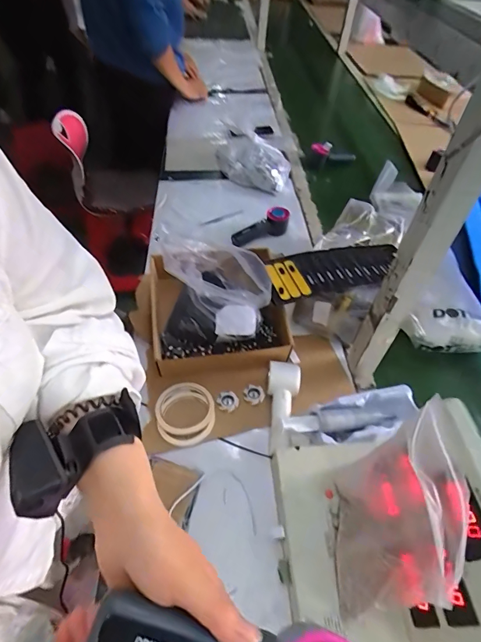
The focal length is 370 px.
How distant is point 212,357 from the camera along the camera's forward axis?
2.058 feet

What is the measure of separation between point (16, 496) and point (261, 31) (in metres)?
2.251

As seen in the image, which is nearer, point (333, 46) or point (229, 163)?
point (229, 163)

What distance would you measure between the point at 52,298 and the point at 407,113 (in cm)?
176.0

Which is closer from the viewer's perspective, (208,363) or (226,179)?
(208,363)

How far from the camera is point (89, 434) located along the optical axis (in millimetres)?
278

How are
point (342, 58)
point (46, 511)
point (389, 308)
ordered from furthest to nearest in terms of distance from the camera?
point (342, 58)
point (389, 308)
point (46, 511)

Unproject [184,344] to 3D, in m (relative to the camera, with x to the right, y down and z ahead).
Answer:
(-0.107, 0.045, 0.709)

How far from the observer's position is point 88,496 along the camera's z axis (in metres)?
0.266

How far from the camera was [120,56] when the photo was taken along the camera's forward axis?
3.709ft

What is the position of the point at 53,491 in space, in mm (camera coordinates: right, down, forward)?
(-125, 114, 249)

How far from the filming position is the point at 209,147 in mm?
1332

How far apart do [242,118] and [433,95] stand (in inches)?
46.81

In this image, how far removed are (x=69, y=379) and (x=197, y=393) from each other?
0.360 metres

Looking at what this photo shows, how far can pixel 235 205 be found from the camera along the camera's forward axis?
3.400ft

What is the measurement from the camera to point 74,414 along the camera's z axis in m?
0.293

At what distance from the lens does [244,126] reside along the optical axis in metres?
1.071

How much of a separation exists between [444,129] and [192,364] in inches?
57.19

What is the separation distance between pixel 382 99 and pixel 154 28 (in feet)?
3.416

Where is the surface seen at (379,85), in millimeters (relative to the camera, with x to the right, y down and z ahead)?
(644, -1093, 1721)

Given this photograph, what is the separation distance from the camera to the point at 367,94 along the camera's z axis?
169.8 centimetres

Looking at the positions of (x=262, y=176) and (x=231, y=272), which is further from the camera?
(x=262, y=176)

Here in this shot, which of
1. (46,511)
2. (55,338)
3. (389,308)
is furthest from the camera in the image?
(389,308)
